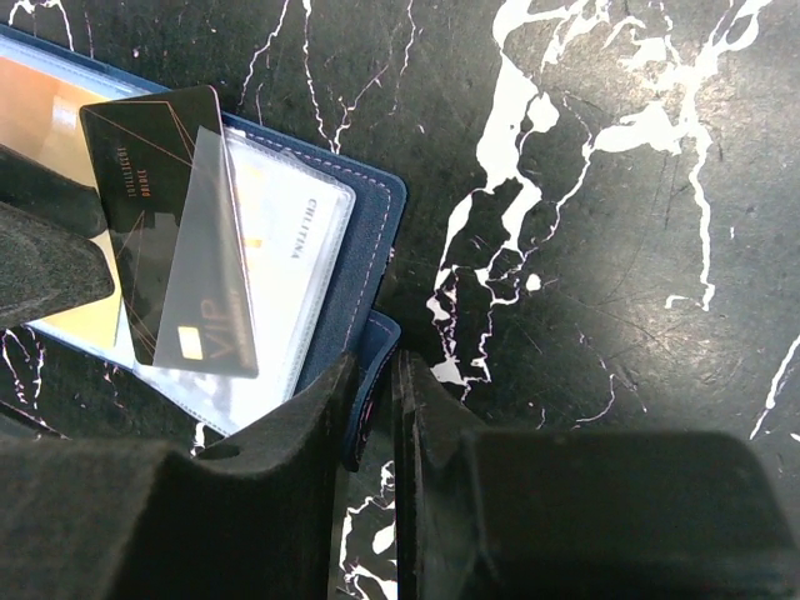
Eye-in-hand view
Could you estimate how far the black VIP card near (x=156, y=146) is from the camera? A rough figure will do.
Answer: 14 cm.
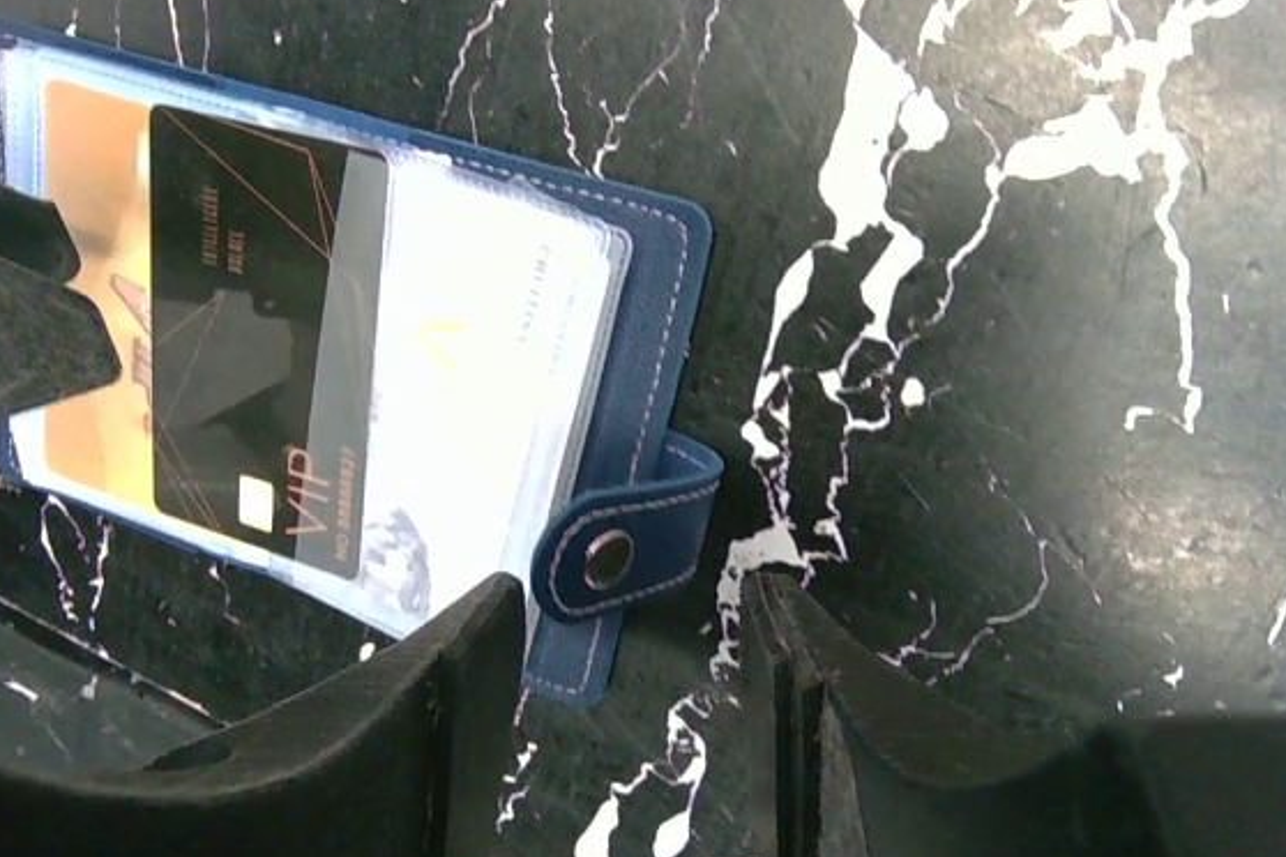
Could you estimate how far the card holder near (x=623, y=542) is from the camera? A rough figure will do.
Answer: 14 cm.
